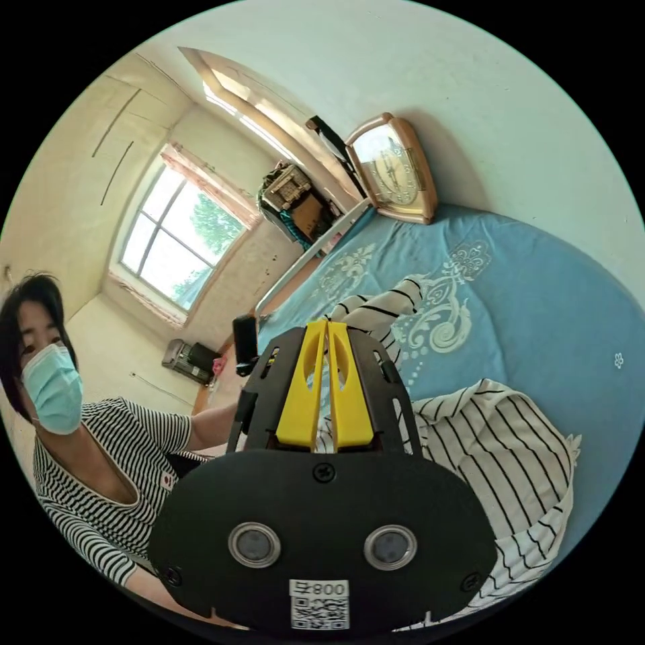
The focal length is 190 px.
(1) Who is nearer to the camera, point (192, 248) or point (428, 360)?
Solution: point (428, 360)
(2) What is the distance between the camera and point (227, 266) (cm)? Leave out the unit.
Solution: 288.7
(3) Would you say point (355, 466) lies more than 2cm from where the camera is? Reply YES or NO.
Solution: YES.
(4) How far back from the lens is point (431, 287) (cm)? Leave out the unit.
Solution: 39.4
